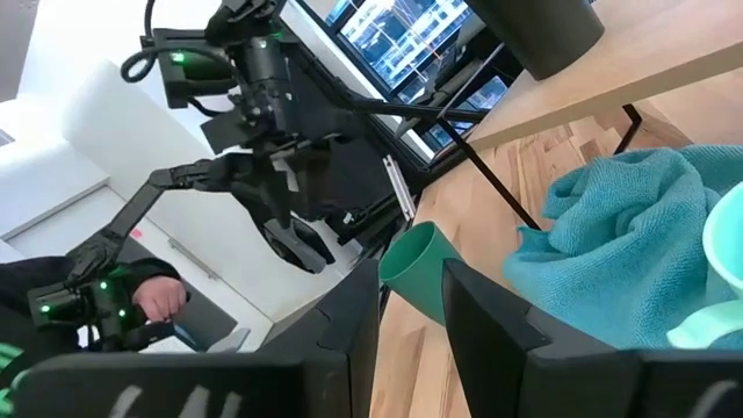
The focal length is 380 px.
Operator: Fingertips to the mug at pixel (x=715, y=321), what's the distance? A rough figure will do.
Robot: 14cm
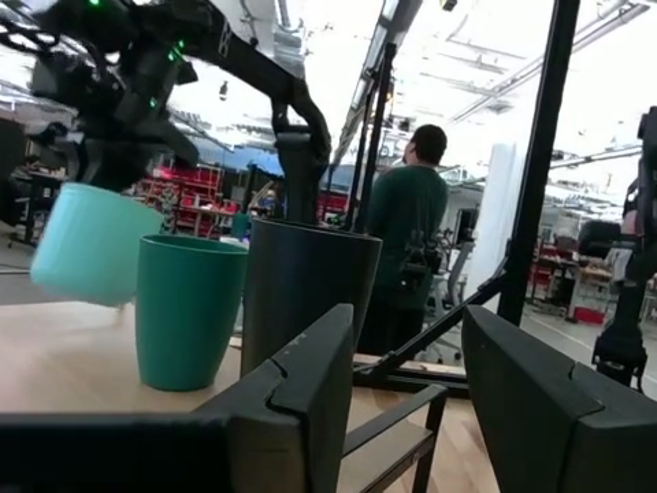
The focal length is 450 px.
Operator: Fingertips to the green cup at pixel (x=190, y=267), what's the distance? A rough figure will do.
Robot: 23cm
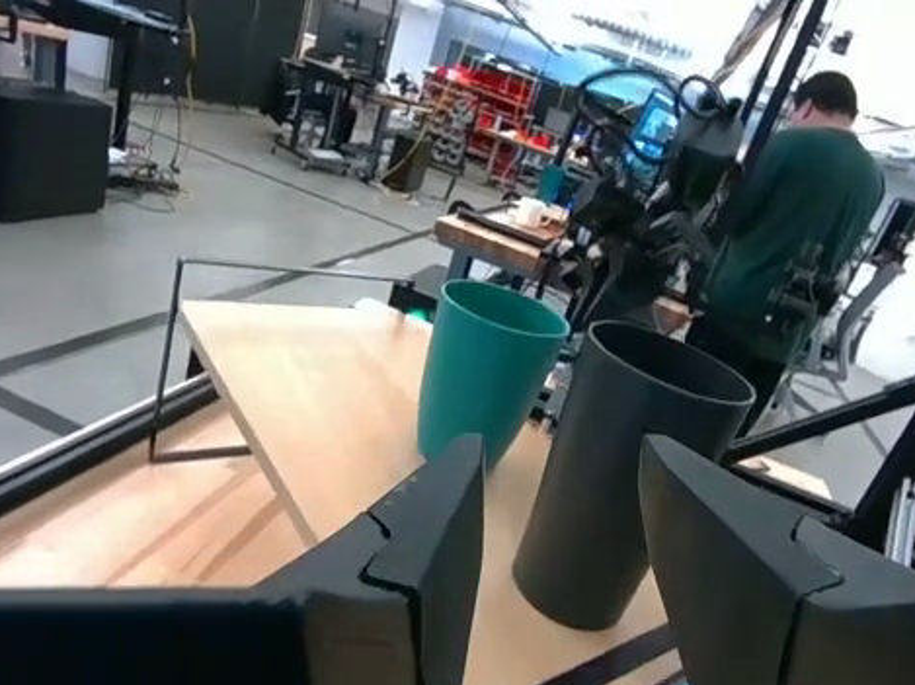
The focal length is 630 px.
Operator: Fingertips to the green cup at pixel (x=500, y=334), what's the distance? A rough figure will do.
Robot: 23cm
